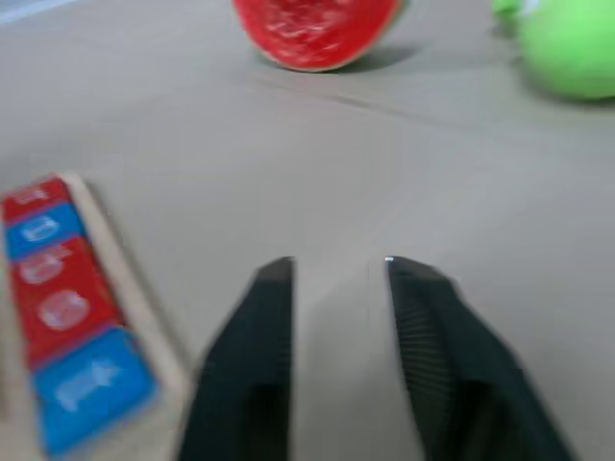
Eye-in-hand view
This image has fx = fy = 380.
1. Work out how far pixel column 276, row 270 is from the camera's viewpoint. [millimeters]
85 mm or so.
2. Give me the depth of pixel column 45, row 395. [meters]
About 0.116 m from the camera.
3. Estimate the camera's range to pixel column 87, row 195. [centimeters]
Estimated at 20.7 cm.
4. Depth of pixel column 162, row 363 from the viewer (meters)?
I'd say 0.127 m.
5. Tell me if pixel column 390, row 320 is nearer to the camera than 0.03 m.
no
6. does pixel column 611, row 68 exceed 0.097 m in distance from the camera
yes
